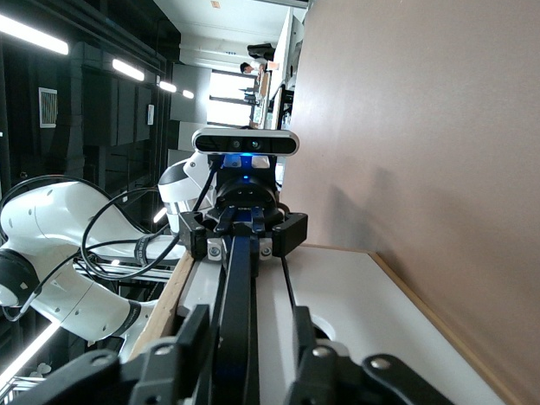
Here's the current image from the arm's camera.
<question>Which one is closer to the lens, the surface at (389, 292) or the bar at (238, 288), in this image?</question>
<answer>The bar at (238, 288).</answer>
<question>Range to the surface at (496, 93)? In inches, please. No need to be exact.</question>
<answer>9 in.</answer>
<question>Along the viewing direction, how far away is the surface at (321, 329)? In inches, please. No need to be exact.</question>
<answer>9 in.</answer>
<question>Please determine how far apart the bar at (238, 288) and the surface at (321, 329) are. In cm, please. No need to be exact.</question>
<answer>8 cm.</answer>
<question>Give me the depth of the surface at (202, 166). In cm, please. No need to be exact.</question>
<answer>45 cm.</answer>
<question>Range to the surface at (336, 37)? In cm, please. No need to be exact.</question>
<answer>73 cm.</answer>
